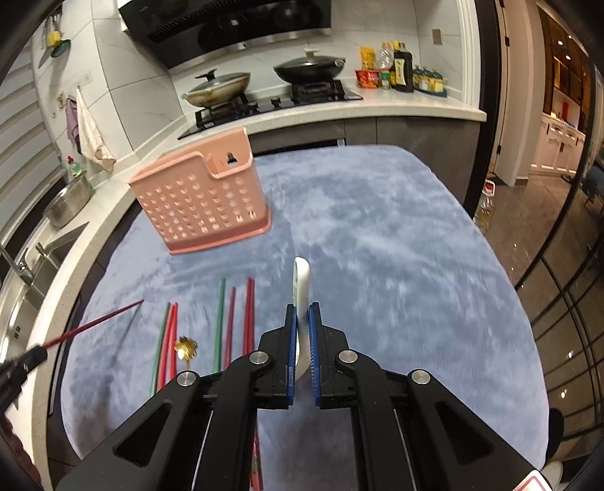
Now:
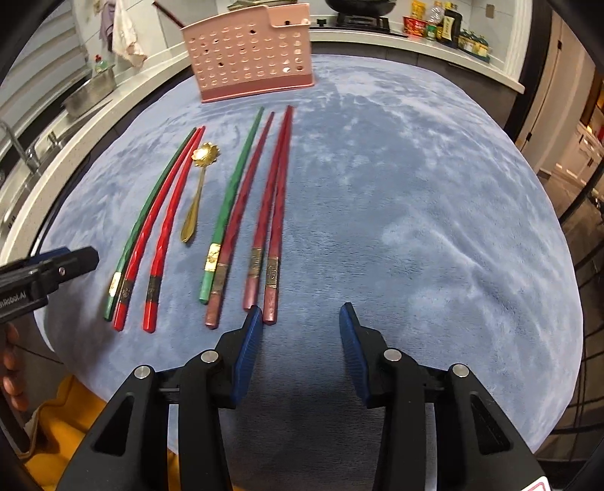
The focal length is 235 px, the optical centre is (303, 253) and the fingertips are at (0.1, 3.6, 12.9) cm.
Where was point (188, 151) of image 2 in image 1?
[169, 337]
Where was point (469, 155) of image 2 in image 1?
[426, 308]
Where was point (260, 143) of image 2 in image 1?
[228, 335]
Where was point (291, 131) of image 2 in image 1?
[254, 319]
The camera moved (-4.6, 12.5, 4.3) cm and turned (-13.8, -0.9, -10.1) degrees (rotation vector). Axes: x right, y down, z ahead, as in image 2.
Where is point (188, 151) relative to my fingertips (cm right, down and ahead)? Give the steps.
In image 1: (169, 337)
Lens distortion: too large to triangulate
Estimated depth ≈ 22.0 cm
Right of the camera ≈ -12.8 cm
Down from the camera ≈ -11.4 cm
Offset = (right, down, depth) - fingertips = (-12.8, -11.4, 22.0) - (0.1, 3.6, 12.9) = (-12.9, -15.0, 9.1) cm
Would the fingertips close on that exact spot? no
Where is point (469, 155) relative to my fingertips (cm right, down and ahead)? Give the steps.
In image 1: (426, 308)
Lens distortion: too large to triangulate
Estimated depth ≈ 18.1 cm
Right of the camera ≈ 17.2 cm
Down from the camera ≈ -10.2 cm
Offset = (right, down, depth) - fingertips = (17.2, -10.2, 18.1) - (0.1, 3.6, 12.9) = (17.1, -13.8, 5.2) cm
Would the fingertips close on that exact spot? no
